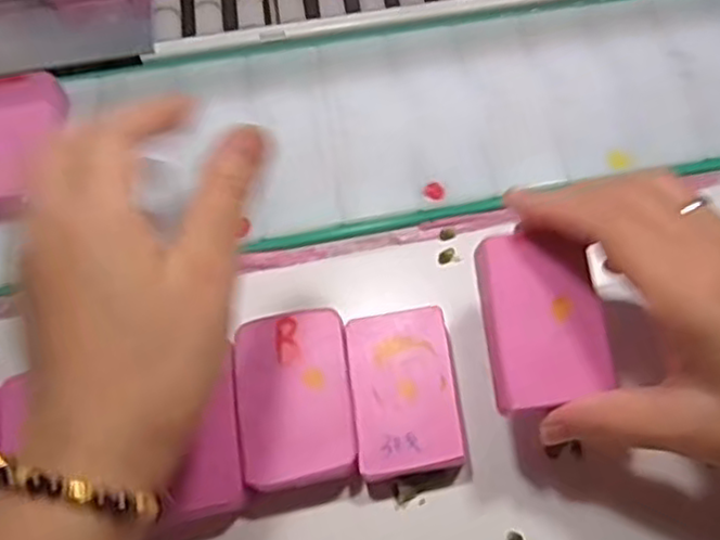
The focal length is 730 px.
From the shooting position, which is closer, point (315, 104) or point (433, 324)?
point (433, 324)

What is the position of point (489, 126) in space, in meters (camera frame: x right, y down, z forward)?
(0.068, -0.075, 0.372)

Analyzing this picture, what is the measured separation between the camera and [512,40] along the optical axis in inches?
15.42

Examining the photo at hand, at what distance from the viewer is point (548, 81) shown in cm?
38.0

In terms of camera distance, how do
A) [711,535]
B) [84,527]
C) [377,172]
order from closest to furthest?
[84,527], [711,535], [377,172]

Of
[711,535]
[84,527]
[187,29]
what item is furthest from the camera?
[187,29]

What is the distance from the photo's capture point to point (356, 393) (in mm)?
319

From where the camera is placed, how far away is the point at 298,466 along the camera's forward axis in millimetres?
311

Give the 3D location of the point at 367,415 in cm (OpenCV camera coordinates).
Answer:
(0.5, 6.0, 31.5)

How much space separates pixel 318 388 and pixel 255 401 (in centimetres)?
2.6

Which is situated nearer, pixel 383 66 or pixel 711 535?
pixel 711 535

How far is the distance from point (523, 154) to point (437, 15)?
0.108 m

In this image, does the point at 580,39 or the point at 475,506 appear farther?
the point at 580,39

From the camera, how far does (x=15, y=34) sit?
449 mm

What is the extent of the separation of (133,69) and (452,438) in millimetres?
266

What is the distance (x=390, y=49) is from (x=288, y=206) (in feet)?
0.355

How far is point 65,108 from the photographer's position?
15.81 inches

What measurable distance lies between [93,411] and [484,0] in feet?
1.017

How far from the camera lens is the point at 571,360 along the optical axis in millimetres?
275

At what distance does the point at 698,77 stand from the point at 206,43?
27.6 centimetres

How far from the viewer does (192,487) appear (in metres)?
0.312

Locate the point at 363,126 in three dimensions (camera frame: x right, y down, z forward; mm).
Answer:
(4, -76, 385)

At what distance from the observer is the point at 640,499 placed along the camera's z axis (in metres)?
0.302
